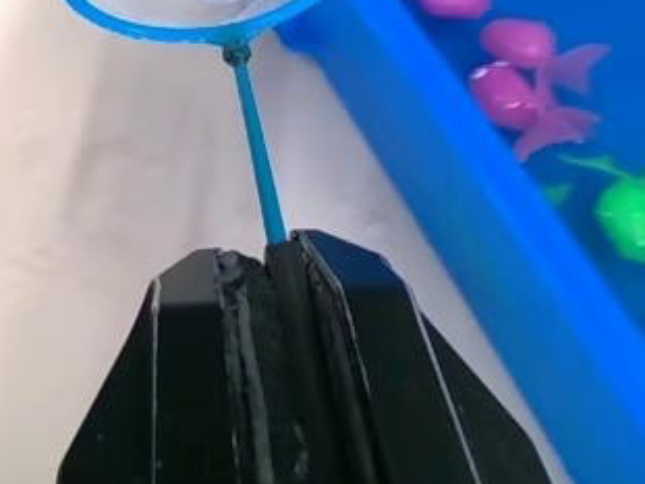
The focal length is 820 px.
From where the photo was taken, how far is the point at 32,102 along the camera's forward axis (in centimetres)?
29.6

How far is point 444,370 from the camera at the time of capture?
0.231ft

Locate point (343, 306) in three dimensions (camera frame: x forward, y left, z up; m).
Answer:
(0.074, -0.002, -0.006)

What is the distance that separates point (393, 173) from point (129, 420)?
0.617 feet

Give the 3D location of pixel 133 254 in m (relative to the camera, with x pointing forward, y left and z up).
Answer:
(0.259, 0.061, -0.004)

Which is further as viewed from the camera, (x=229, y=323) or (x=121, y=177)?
(x=121, y=177)

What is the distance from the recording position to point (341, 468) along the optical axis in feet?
0.219

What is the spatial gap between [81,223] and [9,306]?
0.036 m

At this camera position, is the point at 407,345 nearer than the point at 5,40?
Yes

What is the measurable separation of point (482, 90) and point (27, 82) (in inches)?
6.65

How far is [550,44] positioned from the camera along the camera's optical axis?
25.7 cm

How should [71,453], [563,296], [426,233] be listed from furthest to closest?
[426,233]
[563,296]
[71,453]

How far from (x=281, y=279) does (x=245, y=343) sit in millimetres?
11

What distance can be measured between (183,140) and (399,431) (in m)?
0.225

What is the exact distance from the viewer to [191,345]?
0.070m

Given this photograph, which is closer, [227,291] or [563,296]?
[227,291]

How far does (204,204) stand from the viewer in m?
0.264

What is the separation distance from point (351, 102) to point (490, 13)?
2.37 inches

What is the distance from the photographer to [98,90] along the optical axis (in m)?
0.295

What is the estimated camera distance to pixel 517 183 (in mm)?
175

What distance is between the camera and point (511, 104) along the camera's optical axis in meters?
0.246

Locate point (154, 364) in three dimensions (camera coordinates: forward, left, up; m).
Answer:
(0.068, 0.014, -0.010)

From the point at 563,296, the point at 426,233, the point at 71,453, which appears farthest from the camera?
the point at 426,233
